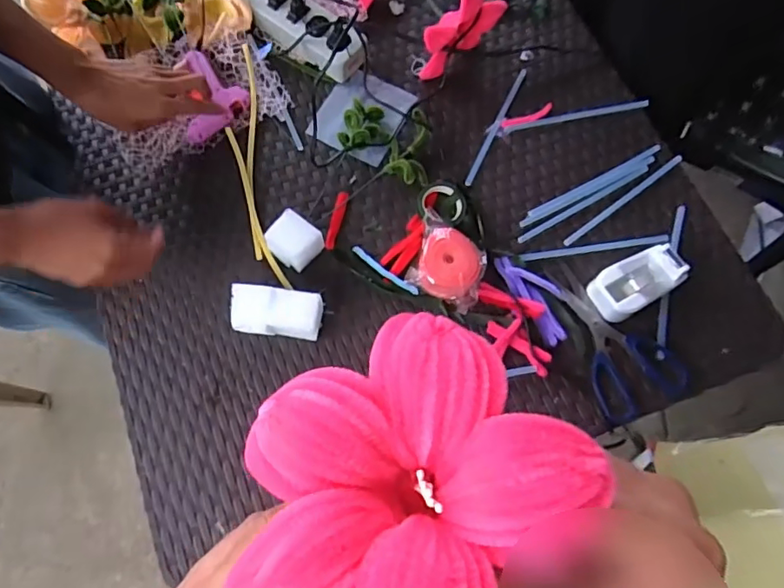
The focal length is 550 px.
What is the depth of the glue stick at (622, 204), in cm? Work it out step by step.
Edges: (563, 245), (681, 157)
True span across the view ≈ 17.9 cm
Apparent span = sqrt((681 - 563)^2 + (245 - 157)^2) = 147 px
Depth = focal length * true span / apparent span = 550 * 17.9 / 147 = 67.0 cm
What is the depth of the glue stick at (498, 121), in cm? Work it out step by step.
Edges: (526, 71), (464, 184)
True span across the view ≈ 16.7 cm
Apparent span = sqrt((526 - 464)^2 + (184 - 71)^2) = 129 px
Depth = focal length * true span / apparent span = 550 * 16.7 / 129 = 71.2 cm
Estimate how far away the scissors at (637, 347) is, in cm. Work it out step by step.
Edges: (566, 264), (615, 426)
True span across the view ≈ 18.9 cm
Apparent span = sqrt((615 - 566)^2 + (426 - 264)^2) = 169 px
Depth = focal length * true span / apparent span = 550 * 18.9 / 169 = 61.5 cm
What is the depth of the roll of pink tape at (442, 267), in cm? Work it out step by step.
Edges: (426, 208), (464, 312)
True span across the view ≈ 12.8 cm
Apparent span = sqrt((464 - 426)^2 + (312 - 208)^2) = 111 px
Depth = focal length * true span / apparent span = 550 * 12.8 / 111 = 63.4 cm
